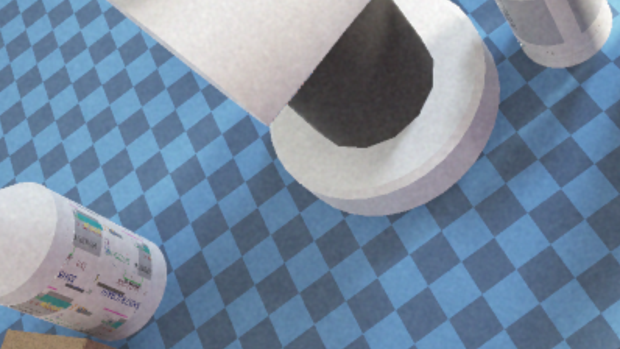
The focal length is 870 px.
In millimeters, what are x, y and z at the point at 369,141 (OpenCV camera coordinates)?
(34, -19, 487)

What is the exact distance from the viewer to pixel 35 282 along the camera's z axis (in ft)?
1.61

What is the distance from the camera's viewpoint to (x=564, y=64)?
1.600 ft

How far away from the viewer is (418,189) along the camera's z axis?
48.2 centimetres

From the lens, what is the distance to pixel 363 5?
0.40m

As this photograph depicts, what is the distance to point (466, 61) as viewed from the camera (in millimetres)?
483

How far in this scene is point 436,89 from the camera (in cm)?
48.5

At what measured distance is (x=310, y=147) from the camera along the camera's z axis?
0.51 m

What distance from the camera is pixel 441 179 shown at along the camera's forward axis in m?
0.48

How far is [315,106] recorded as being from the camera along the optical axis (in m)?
0.45
